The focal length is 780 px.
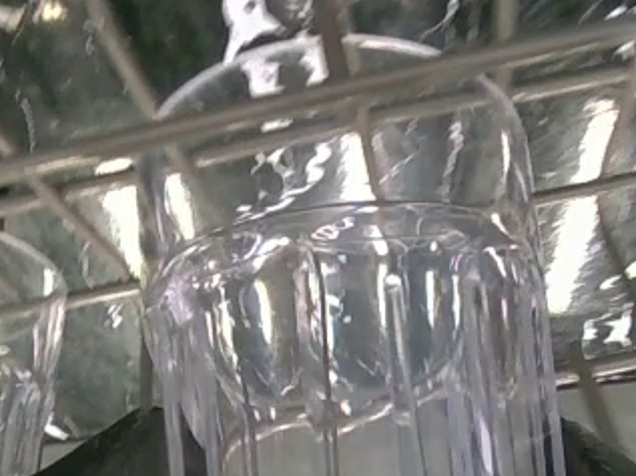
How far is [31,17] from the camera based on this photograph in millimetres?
195

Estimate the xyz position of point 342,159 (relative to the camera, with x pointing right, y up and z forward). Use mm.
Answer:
(4, 12, 125)

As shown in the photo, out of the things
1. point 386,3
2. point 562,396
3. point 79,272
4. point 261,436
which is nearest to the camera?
point 261,436

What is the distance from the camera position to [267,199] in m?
0.12

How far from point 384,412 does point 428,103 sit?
0.170 ft

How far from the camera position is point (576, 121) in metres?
0.23

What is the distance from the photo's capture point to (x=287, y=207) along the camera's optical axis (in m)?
0.12

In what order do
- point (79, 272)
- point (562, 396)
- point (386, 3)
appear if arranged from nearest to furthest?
point (386, 3)
point (79, 272)
point (562, 396)

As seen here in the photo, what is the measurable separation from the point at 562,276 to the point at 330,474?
201 mm

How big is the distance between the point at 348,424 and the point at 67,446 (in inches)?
10.62

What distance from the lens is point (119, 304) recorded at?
0.28m

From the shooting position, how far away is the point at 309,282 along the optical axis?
0.12 metres

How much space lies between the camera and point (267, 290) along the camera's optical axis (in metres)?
0.12

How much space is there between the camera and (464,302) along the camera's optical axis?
117mm

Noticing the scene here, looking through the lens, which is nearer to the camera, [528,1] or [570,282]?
[528,1]

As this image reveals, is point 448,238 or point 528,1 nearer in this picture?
point 448,238

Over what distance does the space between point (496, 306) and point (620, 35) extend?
4.3 cm

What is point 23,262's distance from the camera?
0.18 m

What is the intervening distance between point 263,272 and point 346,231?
0.044 feet

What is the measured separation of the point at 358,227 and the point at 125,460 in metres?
0.05

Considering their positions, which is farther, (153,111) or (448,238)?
(153,111)

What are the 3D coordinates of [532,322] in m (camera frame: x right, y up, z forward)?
(0.035, -0.014, 0.124)

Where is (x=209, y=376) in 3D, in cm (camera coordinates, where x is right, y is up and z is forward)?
(-1.6, -2.1, 11.7)
